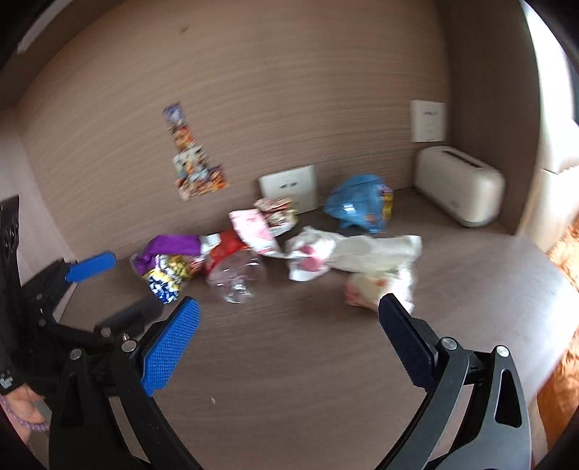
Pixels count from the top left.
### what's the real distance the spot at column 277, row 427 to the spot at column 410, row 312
17.6 centimeters

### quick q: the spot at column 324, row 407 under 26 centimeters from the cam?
yes

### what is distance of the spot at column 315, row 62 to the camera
25.6 centimeters

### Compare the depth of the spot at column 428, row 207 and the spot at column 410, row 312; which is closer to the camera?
the spot at column 410, row 312

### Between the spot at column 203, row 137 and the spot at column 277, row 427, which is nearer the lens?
the spot at column 277, row 427

